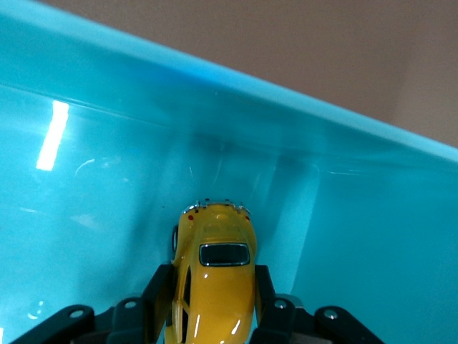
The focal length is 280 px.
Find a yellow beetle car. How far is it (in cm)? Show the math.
Pixel: (213, 238)
Endpoints: (176, 270), (254, 276)
Size in pixels = sqrt((254 - 176)^2 + (276 - 270)^2) = 78 px
True size ≈ 4.2 cm
Distance from the camera = focal length * true size / size in pixels = 280 * 4.2 / 78 = 15.1 cm
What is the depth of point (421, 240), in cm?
12.8
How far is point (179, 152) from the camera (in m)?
0.161
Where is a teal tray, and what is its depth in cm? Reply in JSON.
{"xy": [124, 128], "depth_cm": 14.9}
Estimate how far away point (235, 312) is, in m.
0.130
